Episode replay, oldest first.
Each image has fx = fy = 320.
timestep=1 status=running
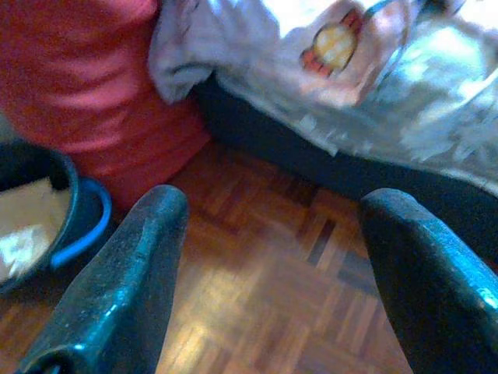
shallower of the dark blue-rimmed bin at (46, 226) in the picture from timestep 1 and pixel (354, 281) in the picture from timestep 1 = dark blue-rimmed bin at (46, 226) in the picture from timestep 1
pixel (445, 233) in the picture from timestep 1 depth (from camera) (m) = 0.071
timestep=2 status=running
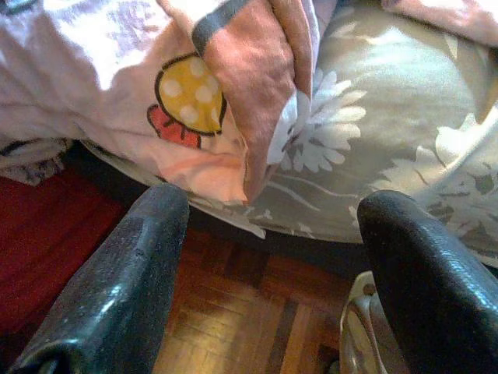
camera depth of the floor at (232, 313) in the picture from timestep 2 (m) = 0.587
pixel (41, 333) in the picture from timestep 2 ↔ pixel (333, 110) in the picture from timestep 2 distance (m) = 0.232
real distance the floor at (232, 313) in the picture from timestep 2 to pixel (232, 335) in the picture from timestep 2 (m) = 0.039
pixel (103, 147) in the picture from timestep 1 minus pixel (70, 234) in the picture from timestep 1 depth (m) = 0.122
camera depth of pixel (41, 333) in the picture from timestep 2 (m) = 0.053
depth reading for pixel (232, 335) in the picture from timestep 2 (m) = 0.568
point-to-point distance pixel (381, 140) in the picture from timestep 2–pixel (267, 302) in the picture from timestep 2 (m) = 0.426
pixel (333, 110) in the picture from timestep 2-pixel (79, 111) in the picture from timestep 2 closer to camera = pixel (333, 110) in the picture from timestep 2
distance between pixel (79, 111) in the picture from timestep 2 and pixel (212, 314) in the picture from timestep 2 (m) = 0.431
